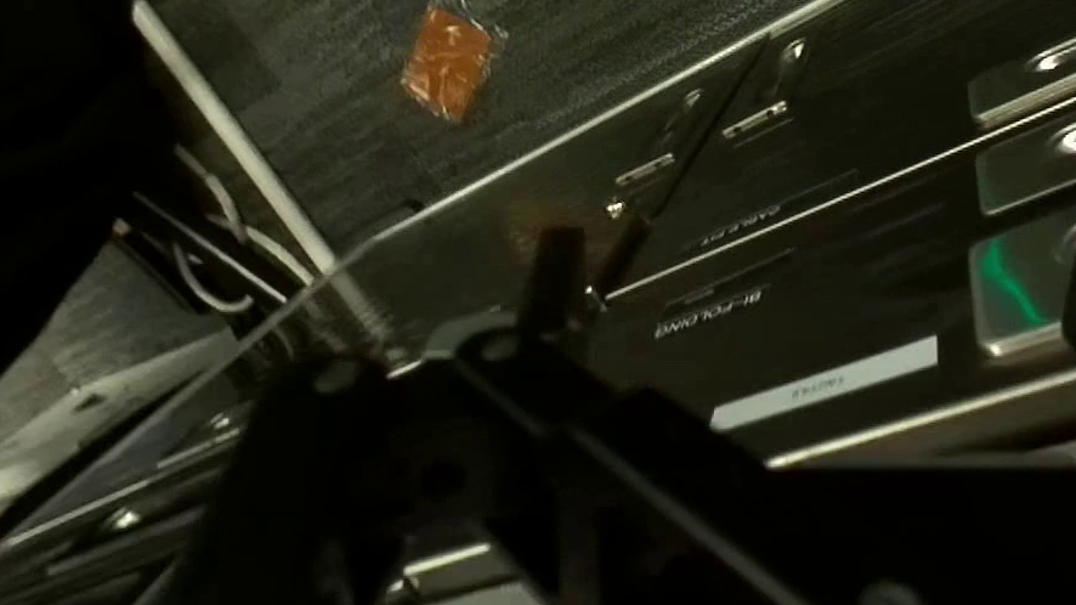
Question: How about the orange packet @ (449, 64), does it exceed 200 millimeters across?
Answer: no

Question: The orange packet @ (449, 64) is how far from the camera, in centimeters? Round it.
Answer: 118 centimeters

